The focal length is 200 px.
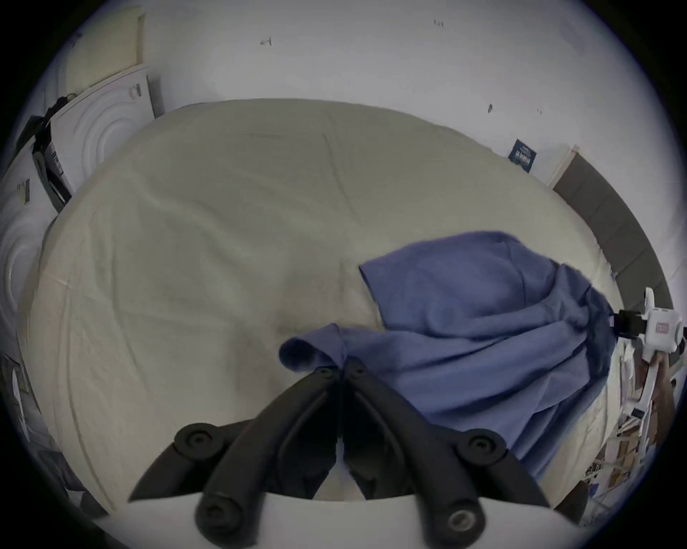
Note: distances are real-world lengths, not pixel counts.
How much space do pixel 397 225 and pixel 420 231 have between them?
25mm

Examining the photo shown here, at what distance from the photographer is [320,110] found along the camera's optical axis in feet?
1.42

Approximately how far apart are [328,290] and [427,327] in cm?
7.7

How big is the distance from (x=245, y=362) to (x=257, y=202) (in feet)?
0.49

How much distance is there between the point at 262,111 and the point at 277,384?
600 mm

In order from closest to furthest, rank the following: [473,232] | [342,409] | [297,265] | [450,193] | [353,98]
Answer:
1. [342,409]
2. [297,265]
3. [473,232]
4. [450,193]
5. [353,98]

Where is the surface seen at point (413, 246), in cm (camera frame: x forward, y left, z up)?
(17.4, -6.2, 2.6)

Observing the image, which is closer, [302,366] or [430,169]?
[302,366]

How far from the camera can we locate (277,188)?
0.649ft

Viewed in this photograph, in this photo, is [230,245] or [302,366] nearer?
[302,366]

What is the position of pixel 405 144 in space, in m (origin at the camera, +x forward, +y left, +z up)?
(0.342, -0.124, 0.264)

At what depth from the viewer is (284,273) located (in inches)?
5.83

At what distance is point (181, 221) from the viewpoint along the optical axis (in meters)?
0.16

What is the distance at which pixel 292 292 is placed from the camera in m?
0.14

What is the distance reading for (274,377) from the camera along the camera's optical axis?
112 millimetres

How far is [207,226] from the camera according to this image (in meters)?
0.16

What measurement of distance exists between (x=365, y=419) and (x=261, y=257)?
132mm

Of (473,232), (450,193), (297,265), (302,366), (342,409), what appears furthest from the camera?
(450,193)

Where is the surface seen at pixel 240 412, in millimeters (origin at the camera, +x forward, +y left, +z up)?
(96, 64, -85)

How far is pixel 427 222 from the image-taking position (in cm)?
20.5

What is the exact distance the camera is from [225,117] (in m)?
0.36

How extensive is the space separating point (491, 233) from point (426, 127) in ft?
1.75
